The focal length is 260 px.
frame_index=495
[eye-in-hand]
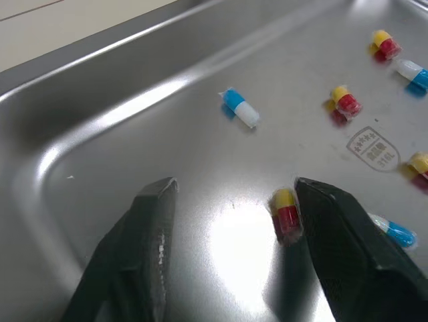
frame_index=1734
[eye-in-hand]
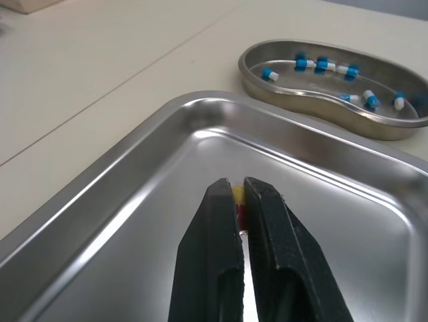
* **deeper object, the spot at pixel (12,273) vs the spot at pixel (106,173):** spot at pixel (106,173)
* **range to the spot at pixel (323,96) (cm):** 22
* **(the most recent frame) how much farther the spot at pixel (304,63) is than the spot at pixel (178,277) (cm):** 23
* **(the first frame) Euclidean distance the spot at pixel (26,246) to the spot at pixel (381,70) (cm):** 19
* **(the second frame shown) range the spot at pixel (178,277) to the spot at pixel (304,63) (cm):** 28
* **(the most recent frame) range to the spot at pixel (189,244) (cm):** 7
